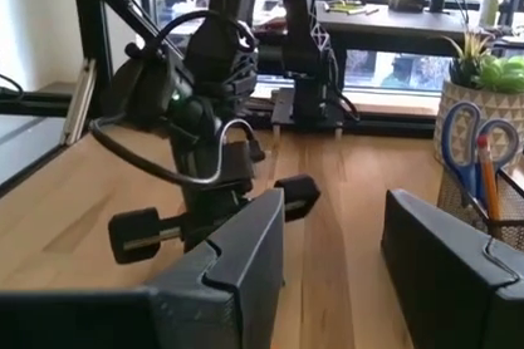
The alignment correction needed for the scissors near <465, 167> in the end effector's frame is 0.134m to the right and 0.098m down.
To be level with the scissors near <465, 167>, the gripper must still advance 0.233m.
